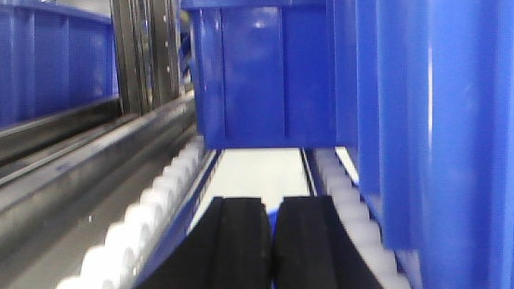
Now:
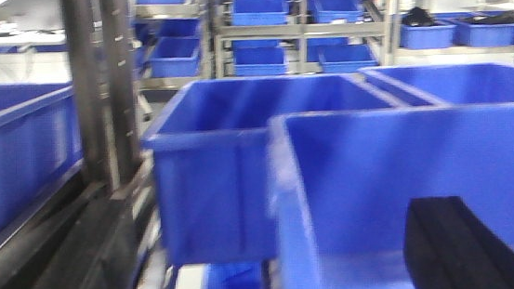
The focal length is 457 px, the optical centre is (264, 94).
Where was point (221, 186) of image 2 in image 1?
[266, 57]
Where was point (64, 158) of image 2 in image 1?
[103, 86]
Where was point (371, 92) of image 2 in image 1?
out of view
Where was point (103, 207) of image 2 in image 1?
on the gripper
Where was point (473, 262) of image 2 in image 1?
on the gripper
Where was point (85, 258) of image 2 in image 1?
on the gripper
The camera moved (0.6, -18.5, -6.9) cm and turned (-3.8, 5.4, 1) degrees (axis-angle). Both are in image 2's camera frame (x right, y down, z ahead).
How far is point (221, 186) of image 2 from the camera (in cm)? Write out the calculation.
Match in image 1: (266, 57)
Lens distortion: small
Without the rotation = (266, 57) rotated by (3.8, -5.4, -1) degrees = (222, 26)
Parallax in y = 26 - 186 = -160 px
Pixels from centre = 26 - 94 = -68 px
Depth = (focal length * move down - pixels from centre * move ahead) / parallax = (457 * (-18.5) - (-68) * (-6.9)) / (-160) = (-8454.5 - 469.2) / (-160) = -8923.7 / (-160) = 55.8 cm
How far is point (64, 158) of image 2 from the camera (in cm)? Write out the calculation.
Match in image 1: (103, 86)
Lens distortion: small
Without the rotation = (103, 86) rotated by (3.8, -5.4, -1) degrees = (52, 58)
Parallax in y = 58 - 158 = -100 px
Pixels from centre = 58 - 94 = -36 px
Depth = (focal length * move down - pixels from centre * move ahead) / parallax = (457 * (-18.5) - (-36) * (-6.9)) / (-100) = (-8454.5 - 248.4) / (-100) = -8702.9 / (-100) = 87.0 cm
